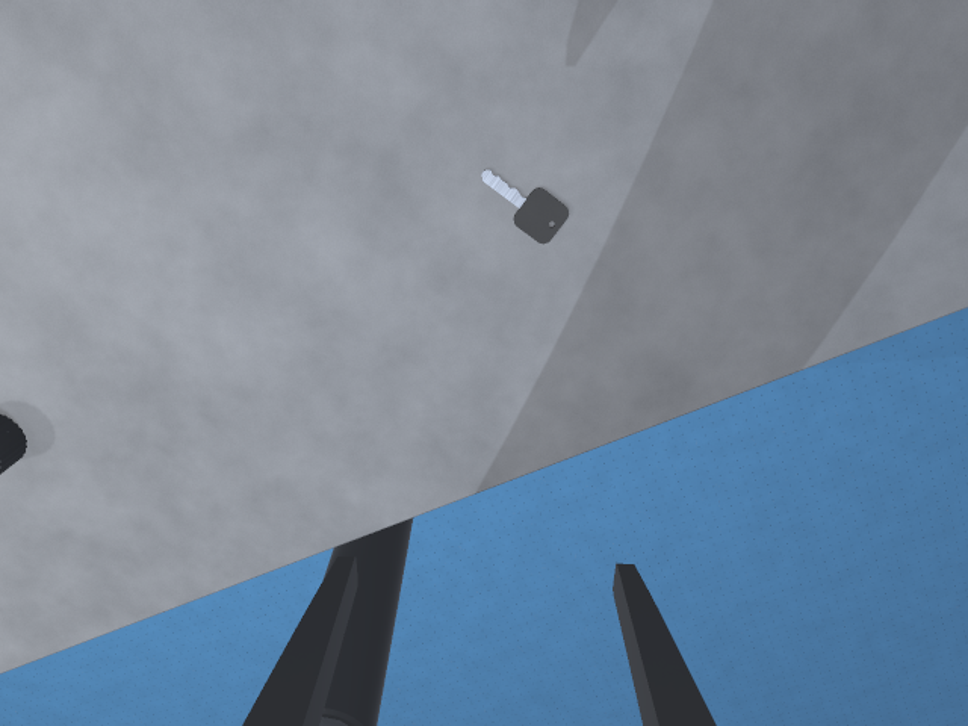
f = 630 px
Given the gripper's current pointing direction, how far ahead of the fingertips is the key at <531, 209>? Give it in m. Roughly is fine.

approx. 0.27 m

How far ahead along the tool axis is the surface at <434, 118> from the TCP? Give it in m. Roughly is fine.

approx. 0.28 m

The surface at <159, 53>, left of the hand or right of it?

left

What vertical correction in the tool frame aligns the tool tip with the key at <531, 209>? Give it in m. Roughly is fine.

0.04 m up

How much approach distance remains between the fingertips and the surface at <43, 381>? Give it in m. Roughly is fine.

approx. 0.27 m

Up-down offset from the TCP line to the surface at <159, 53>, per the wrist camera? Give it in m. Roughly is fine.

0.12 m up

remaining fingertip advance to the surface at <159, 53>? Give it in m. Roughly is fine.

approx. 0.27 m

